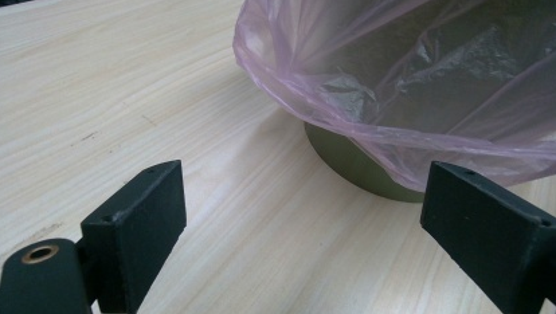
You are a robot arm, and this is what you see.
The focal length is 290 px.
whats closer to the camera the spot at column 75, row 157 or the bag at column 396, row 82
I'd say the bag at column 396, row 82.
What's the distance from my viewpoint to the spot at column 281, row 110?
27.8 cm, roughly.
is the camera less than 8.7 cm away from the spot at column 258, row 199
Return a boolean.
false
